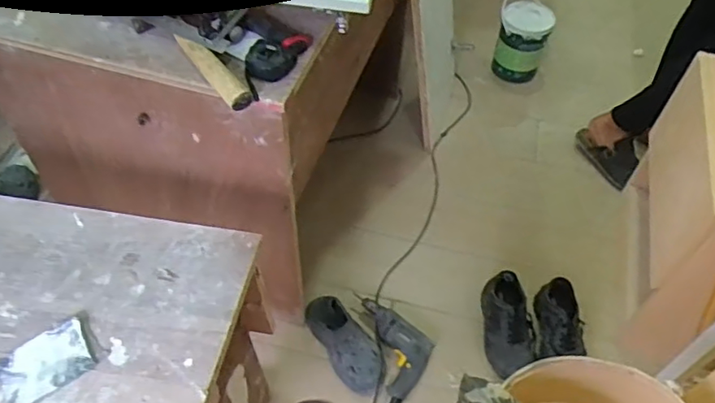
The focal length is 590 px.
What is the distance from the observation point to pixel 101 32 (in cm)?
102.3

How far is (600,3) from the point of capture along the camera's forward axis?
233.2 centimetres

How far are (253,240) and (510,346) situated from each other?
791 millimetres

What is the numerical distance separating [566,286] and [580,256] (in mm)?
212

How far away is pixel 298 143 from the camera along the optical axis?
3.403 ft

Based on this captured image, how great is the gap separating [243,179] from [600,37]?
67.19 inches

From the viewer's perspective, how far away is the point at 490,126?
1.918m

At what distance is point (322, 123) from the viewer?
1167mm

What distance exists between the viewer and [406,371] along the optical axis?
138.6 centimetres

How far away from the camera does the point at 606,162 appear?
176.1cm

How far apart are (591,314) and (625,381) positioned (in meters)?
1.390

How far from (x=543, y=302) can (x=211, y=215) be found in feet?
2.758

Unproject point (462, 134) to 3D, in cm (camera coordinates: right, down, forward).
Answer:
(33.8, -21.5, 188.3)

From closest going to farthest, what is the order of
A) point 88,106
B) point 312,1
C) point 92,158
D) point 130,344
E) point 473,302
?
point 130,344 < point 312,1 < point 88,106 < point 92,158 < point 473,302

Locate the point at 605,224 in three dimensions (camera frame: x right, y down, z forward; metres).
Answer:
(0.719, 0.067, 1.699)

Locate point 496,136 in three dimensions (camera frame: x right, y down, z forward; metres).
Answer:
(0.450, -0.211, 1.894)

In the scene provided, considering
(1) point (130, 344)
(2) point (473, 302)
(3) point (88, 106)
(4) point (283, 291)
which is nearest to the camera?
(1) point (130, 344)

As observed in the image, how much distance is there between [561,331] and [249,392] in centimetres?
74.6

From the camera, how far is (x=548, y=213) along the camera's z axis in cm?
173.0

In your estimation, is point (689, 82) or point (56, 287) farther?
point (689, 82)

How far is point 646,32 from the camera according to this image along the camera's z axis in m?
2.199

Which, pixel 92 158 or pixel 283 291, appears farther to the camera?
pixel 283 291

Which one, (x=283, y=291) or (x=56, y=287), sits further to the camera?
(x=283, y=291)
